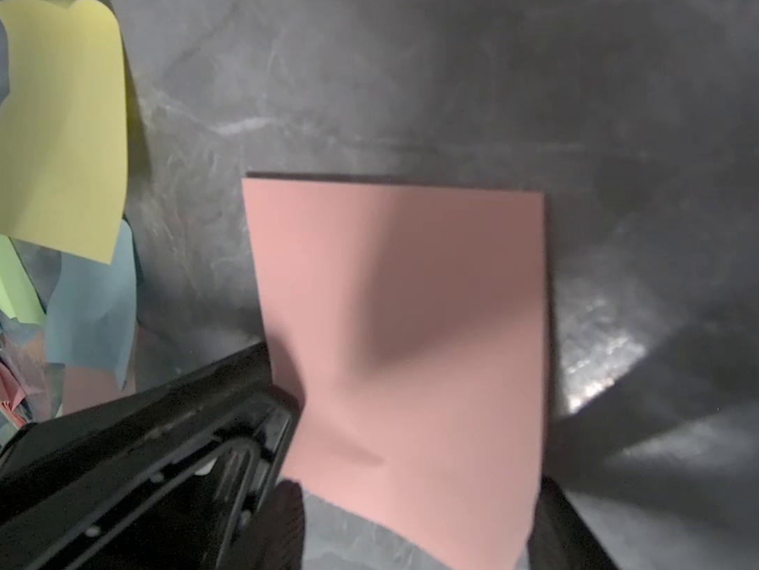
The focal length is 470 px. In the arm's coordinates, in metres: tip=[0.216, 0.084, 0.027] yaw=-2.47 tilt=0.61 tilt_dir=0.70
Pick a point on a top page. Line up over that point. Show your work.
Top page: pixel (398, 293)
Where the gripper would land: (445, 447)
Gap right in the image ≈ -0.014 m
Gap up in the image ≈ 0.033 m
Image right, in the arm's axes = (cos(yaw), sin(yaw)) = (cos(-2.47), sin(-2.47)) = (-0.783, -0.622)
Image up, in the arm's axes = (-sin(yaw), cos(yaw)) = (0.622, -0.783)
Move = gap right * image right + gap up * image up = -0.014 * (-0.783, -0.622) + 0.033 * (0.622, -0.783) = (0.031, -0.017) m
Target = tip + move = (0.216, 0.084) + (0.031, -0.017) = (0.247, 0.067) m
Distance to move = sqrt(0.031^2 + (-0.017)^2) = 0.035 m
Lined up already (within 0.02 m)? 0.035 >= 0.02, so no
